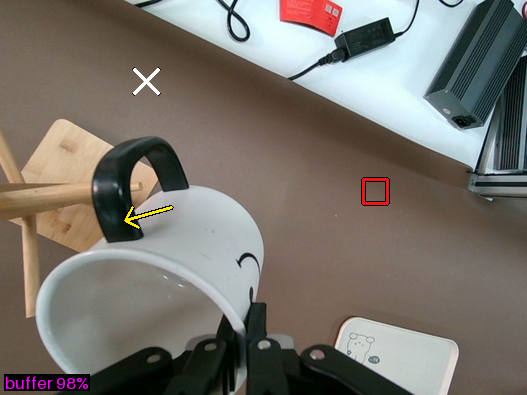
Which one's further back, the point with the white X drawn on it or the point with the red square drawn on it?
the point with the red square drawn on it
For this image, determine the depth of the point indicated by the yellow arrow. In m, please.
0.119 meters
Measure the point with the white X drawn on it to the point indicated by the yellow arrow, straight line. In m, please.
0.438 meters
